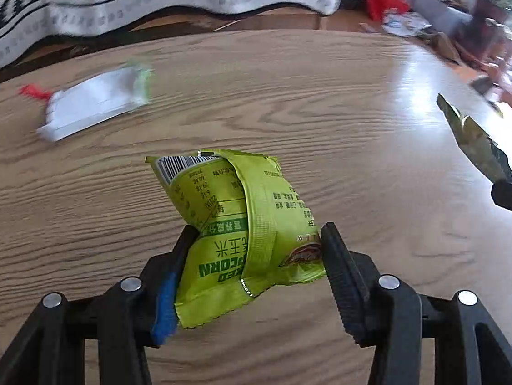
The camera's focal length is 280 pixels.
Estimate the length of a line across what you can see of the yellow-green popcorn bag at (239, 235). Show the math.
True size ≈ 5.9 cm
Endpoints: (222, 149), (252, 298)
Apparent size = √((252 - 222)² + (298 - 149)²) = 152 px
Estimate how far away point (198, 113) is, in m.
0.28
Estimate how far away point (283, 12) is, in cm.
96.8
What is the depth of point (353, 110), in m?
0.32
